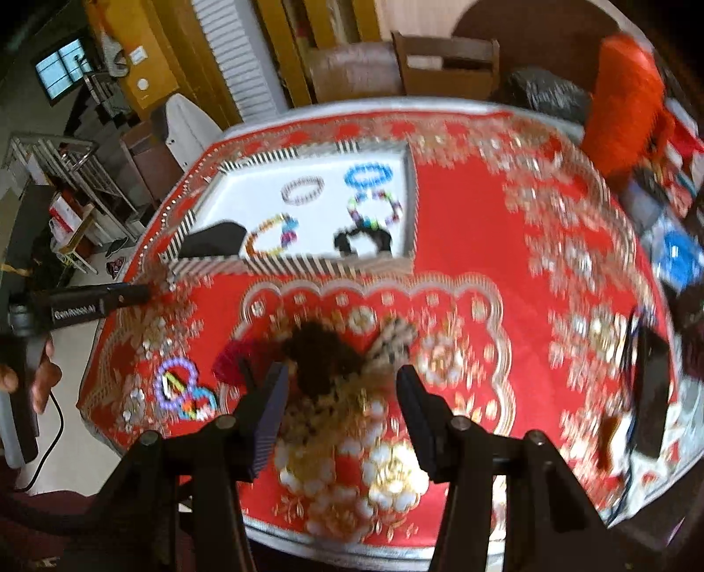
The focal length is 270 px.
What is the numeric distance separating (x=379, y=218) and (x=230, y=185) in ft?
0.98

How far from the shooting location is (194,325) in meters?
0.30

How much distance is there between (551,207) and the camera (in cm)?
28.2

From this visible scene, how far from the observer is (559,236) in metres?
0.26

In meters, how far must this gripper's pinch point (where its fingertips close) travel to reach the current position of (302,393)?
0.11

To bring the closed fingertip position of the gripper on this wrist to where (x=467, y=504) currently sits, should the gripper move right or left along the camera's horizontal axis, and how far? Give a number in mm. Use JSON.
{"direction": "right", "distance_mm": 29}

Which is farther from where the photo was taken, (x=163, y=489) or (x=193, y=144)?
(x=193, y=144)

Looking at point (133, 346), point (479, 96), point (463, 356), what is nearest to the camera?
point (463, 356)

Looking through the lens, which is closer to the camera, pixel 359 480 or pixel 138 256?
pixel 359 480

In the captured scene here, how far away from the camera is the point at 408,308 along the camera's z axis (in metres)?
0.26

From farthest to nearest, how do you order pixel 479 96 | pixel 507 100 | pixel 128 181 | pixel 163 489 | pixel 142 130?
pixel 128 181
pixel 142 130
pixel 479 96
pixel 507 100
pixel 163 489

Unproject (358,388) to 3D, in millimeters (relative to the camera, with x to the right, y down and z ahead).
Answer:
(15, 71, 212)

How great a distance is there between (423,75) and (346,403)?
1.03m

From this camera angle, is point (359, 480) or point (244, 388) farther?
point (244, 388)

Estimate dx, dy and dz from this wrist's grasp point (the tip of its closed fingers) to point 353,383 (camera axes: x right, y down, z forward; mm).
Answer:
(9, 30, 83)

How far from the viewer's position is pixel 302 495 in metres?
0.18

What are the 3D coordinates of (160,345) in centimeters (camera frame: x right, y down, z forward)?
(-23.3, 5.8, 29.1)

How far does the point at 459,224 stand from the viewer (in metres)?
0.29

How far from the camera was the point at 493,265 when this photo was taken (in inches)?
10.17

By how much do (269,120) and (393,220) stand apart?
53.7 cm

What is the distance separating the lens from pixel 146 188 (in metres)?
0.97

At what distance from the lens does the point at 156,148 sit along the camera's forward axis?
0.82 meters

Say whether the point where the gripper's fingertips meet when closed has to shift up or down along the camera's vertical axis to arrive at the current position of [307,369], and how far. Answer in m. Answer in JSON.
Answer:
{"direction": "down", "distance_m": 0.024}

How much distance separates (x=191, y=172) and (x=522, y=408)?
743 mm

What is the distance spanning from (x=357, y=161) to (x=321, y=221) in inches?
5.54

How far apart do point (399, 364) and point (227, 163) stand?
17.58 inches

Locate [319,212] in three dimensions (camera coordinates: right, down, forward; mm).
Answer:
(-27, -116, 341)
